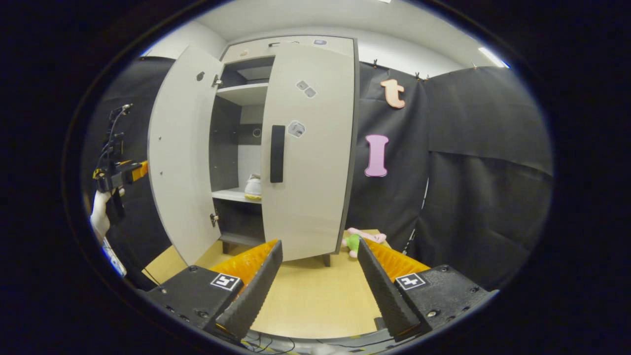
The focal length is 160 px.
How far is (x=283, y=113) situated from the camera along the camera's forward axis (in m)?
0.38

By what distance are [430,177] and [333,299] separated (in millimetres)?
1075

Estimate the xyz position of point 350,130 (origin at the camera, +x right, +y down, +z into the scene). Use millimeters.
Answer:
(98, -171, 435)

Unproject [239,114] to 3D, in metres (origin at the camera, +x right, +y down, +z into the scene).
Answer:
(-0.388, -0.385, 0.658)

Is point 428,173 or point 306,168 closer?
point 306,168

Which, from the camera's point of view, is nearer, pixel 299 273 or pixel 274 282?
pixel 274 282

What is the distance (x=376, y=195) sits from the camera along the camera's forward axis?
1.03m

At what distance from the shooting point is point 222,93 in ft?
1.40

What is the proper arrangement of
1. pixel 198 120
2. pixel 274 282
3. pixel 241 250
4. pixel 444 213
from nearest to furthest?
pixel 198 120 → pixel 274 282 → pixel 241 250 → pixel 444 213

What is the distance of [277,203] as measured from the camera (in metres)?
0.45

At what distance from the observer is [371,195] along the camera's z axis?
3.395 feet

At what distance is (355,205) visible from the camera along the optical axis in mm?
1052

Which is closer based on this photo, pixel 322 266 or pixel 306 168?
pixel 306 168

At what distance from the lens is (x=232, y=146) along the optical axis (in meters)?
0.65

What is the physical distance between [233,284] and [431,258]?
1.28m

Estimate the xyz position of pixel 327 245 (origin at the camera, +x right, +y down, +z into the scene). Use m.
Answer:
(0.038, 0.261, 0.529)

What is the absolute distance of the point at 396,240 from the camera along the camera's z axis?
1105 millimetres

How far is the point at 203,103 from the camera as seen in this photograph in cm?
35.9

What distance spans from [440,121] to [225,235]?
4.824 ft

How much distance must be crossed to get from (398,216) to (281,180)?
3.266 feet

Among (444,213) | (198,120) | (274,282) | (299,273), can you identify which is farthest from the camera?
(444,213)

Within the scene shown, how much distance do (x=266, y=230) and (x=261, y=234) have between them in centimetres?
17.3

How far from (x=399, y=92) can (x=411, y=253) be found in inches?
58.37
